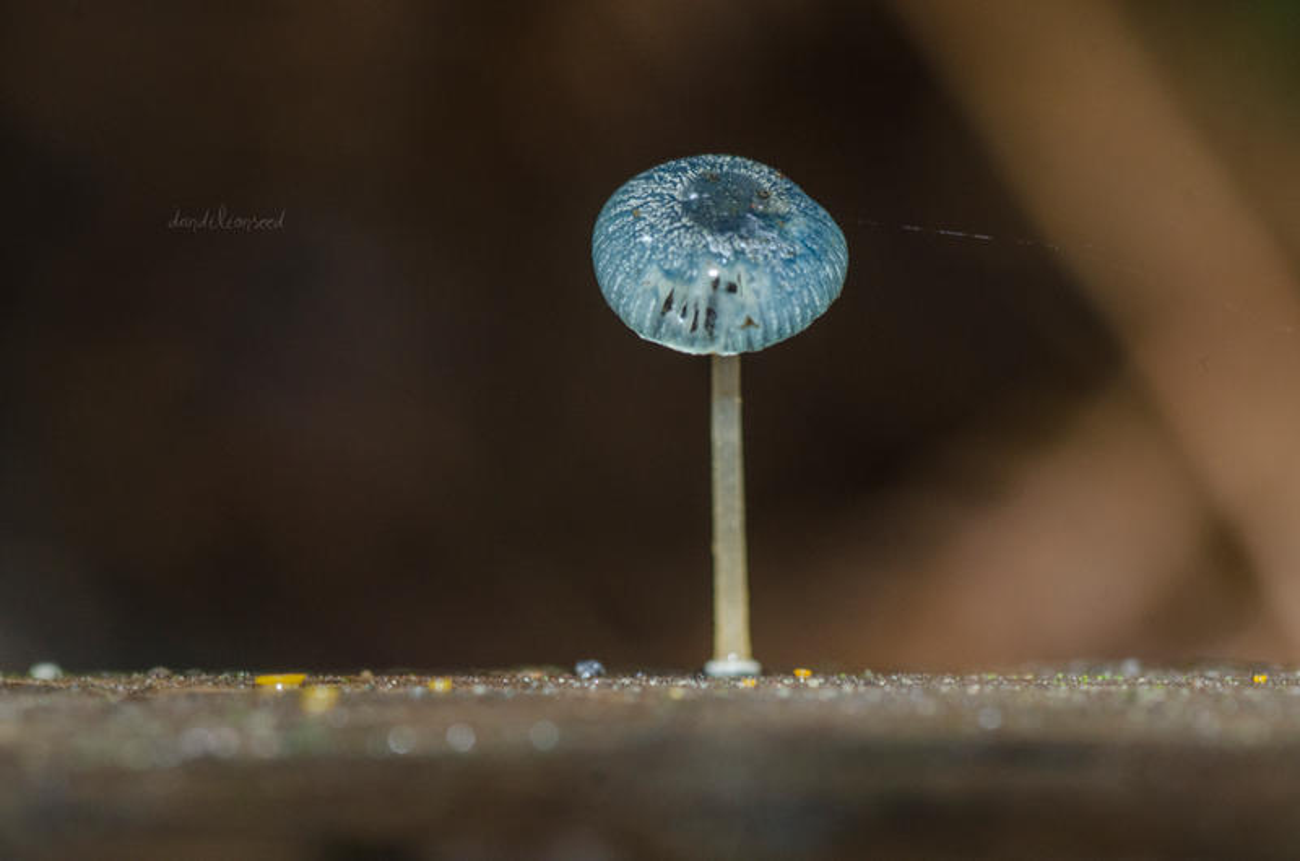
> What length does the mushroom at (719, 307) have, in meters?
0.016 meters
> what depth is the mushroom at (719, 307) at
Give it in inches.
1.8 inches
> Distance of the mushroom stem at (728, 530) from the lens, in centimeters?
4.8 centimeters
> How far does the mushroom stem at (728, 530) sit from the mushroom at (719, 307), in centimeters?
0.7 centimeters
